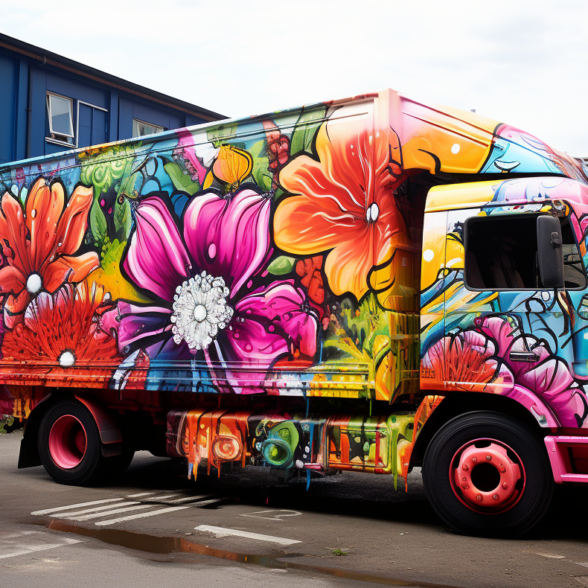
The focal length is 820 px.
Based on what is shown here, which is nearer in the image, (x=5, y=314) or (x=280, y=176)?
(x=280, y=176)

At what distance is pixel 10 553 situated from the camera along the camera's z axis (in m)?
5.89

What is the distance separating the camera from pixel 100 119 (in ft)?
77.4

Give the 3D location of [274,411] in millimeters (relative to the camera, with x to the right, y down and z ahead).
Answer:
(-180, 1087, 7547)

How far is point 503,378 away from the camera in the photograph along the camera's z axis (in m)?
6.19

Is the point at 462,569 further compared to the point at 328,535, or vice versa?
the point at 328,535

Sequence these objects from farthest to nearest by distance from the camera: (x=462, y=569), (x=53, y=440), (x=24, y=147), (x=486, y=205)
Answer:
1. (x=24, y=147)
2. (x=53, y=440)
3. (x=486, y=205)
4. (x=462, y=569)

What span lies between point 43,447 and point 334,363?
4.08 meters

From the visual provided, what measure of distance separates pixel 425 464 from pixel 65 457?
4.54 m

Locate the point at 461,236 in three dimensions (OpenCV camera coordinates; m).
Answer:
(1.34, -0.46, 6.50)

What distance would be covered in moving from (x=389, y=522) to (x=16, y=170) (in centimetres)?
580

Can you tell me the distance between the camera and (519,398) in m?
6.10

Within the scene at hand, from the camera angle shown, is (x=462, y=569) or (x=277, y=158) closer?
(x=462, y=569)

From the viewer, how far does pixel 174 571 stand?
5.39 meters

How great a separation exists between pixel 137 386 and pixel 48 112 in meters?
15.6

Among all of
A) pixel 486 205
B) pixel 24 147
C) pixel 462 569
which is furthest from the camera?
pixel 24 147

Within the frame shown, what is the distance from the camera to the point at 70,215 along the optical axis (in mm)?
8918

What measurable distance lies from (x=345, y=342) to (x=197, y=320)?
1.66 m

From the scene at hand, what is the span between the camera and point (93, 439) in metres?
8.83

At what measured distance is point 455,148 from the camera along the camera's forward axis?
267 inches

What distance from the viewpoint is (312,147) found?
7262 mm

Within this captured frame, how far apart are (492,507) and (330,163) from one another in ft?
10.4

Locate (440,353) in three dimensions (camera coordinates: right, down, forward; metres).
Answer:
(1.17, 0.47, 6.50)
